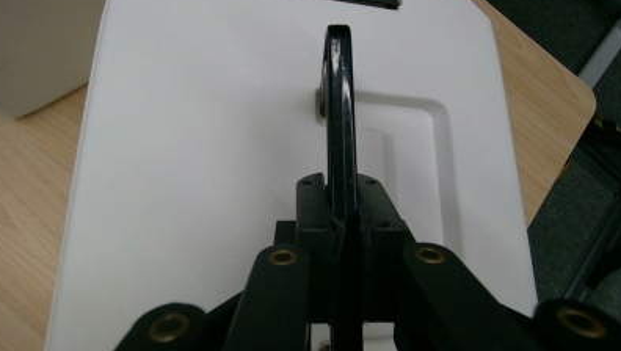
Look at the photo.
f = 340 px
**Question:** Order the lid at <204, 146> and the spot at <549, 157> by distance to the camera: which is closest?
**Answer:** lid at <204, 146>

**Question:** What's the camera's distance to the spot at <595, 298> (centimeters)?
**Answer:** 104.6

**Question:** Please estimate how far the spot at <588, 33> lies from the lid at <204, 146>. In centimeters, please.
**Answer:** 163.8

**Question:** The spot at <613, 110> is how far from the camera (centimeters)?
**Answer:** 123.9

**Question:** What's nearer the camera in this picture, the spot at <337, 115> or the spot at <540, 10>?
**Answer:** spot at <337, 115>

